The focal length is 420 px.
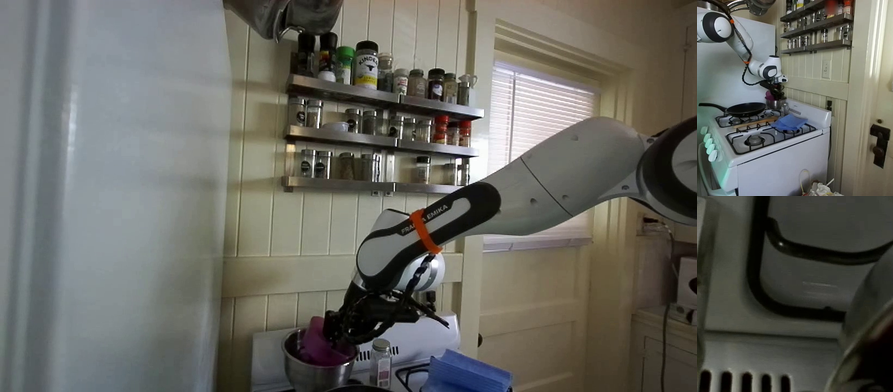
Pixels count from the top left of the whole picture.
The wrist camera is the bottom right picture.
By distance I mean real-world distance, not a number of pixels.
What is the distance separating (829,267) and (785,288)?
29 mm

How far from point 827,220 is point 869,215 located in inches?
1.00

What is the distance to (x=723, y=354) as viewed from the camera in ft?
0.822

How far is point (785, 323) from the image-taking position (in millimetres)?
263

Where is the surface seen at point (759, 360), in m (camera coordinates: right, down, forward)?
(-0.021, 0.040, 0.252)

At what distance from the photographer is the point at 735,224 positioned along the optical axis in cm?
22.6

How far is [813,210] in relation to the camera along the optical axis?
0.768ft

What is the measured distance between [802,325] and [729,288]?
0.050 m

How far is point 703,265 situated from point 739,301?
95 millimetres

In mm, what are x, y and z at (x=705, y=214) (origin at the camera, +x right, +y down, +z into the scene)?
(-38, -34, 194)

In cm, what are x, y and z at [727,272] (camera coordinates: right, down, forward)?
(-3.7, -1.1, 24.2)

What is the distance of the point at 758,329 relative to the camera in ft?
0.866

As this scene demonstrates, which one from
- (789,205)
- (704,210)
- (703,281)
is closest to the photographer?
(703,281)

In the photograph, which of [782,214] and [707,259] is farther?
[782,214]

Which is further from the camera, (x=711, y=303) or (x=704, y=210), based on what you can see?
(x=711, y=303)

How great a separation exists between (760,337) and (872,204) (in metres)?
0.106

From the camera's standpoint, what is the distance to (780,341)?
26.6 centimetres

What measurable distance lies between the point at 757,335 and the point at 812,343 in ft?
0.115

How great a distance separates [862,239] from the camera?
0.251 m

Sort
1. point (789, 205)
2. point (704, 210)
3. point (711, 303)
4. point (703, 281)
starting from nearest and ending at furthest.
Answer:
point (703, 281), point (704, 210), point (789, 205), point (711, 303)

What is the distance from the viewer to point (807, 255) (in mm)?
207

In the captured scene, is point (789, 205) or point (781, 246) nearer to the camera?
point (781, 246)

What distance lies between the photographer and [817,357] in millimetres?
263
